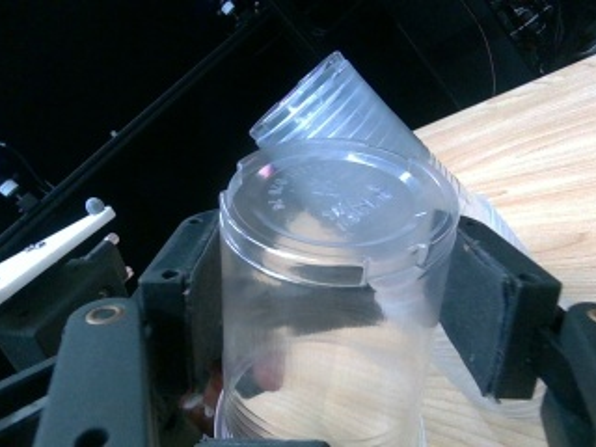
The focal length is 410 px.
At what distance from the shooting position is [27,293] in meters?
0.14

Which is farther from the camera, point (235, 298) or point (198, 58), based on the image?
point (198, 58)

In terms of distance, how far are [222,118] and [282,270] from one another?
3.908 ft

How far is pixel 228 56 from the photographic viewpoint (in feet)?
4.01

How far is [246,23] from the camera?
4.086 ft

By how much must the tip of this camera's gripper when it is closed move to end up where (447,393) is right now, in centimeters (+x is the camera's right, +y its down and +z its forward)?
(8.0, 9.2, 12.2)

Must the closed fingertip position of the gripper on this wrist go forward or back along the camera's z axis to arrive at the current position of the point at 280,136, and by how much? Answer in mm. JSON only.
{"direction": "forward", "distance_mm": 43}

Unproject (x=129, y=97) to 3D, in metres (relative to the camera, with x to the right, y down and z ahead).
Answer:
(-0.493, -0.368, 1.169)

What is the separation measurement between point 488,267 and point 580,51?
2048 mm

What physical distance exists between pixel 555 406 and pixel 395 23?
1.49 m

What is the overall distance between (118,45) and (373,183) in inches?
50.90

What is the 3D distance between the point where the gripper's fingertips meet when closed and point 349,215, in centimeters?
2.7

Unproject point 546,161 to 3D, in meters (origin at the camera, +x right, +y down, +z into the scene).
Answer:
(0.200, -0.050, 0.330)

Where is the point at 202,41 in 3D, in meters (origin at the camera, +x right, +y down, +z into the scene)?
(-0.300, -0.569, 1.256)

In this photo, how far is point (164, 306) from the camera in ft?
0.24

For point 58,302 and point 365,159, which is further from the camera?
point 58,302

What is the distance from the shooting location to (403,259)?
0.264 feet

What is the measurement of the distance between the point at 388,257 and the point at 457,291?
2.5cm

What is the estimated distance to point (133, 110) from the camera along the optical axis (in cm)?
117.2

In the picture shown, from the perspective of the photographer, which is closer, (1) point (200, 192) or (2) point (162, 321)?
(2) point (162, 321)

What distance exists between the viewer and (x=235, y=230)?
0.267 feet

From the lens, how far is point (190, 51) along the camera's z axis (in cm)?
124.2

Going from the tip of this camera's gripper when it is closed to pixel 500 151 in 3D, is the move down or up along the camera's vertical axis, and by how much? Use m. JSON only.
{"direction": "up", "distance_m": 0.075}

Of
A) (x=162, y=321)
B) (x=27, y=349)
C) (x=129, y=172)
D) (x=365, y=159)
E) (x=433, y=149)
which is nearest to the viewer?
(x=162, y=321)

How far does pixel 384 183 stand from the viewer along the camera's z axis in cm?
9.5

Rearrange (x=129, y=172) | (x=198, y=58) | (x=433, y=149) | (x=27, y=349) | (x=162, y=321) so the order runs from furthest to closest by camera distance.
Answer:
1. (x=198, y=58)
2. (x=129, y=172)
3. (x=433, y=149)
4. (x=27, y=349)
5. (x=162, y=321)

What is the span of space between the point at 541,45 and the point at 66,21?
5.417 ft
